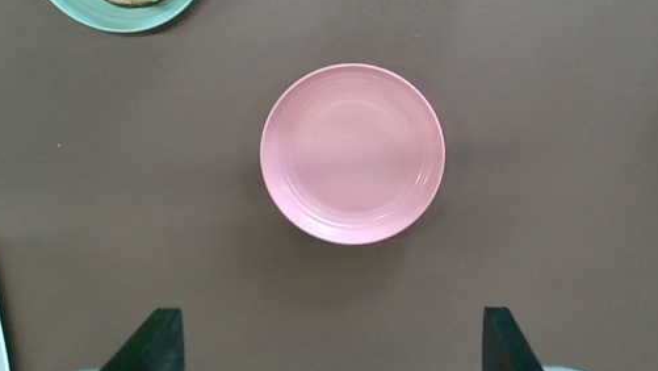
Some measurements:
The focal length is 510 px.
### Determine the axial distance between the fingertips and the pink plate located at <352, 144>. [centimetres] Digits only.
40.6

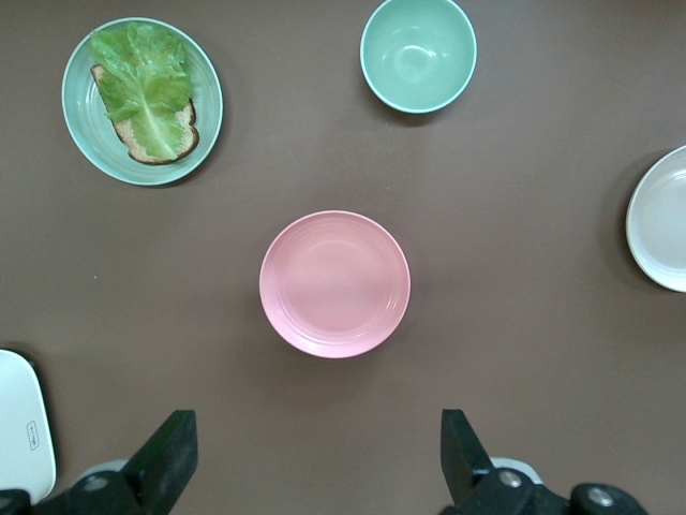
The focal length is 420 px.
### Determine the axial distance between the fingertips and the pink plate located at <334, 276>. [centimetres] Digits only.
40.6

